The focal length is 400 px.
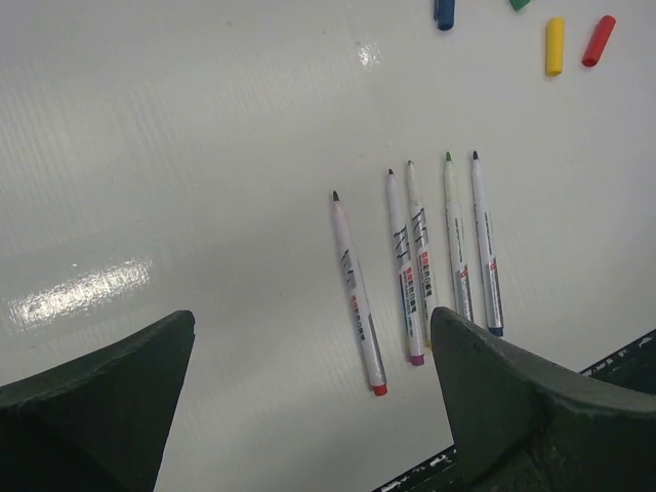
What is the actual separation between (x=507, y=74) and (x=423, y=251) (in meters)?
0.156

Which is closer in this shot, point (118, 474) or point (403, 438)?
point (118, 474)

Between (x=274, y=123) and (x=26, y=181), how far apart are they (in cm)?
13.8

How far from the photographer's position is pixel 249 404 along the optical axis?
0.239 m

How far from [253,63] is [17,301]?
0.187 meters

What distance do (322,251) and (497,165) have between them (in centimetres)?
15.0

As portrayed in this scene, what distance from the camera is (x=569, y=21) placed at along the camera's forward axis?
0.320 metres

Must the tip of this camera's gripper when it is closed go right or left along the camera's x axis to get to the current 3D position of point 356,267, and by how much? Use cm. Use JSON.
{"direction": "right", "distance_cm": 2.3}

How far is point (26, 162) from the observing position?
20.8cm

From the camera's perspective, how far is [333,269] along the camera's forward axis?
0.256 m

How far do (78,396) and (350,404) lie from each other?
20.3 centimetres

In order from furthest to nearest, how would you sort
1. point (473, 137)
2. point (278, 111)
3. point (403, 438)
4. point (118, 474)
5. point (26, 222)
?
point (473, 137)
point (403, 438)
point (278, 111)
point (26, 222)
point (118, 474)

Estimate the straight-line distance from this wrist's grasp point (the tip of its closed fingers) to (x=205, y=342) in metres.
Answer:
0.112

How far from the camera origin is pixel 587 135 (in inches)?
12.70

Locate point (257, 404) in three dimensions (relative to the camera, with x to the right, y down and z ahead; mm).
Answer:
(-46, 94, 241)

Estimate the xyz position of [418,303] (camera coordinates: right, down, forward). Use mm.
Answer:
(58, 37, 271)

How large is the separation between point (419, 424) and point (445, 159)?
0.186 meters

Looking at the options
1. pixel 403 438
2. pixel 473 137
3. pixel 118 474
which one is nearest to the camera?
pixel 118 474

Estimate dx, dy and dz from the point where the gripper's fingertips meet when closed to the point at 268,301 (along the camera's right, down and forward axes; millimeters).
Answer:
(-32, 7, 96)

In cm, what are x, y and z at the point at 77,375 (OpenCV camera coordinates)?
(-5.4, 2.7, 8.4)

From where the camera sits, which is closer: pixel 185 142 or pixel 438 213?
pixel 185 142

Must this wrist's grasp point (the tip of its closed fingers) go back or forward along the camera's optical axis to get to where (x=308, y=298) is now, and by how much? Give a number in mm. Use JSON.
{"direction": "forward", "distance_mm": 103}

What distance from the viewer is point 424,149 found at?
0.911 ft

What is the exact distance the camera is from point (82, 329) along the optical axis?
214mm

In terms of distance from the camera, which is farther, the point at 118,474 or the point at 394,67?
the point at 394,67

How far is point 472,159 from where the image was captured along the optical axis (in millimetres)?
289

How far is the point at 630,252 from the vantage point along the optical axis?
33.3cm
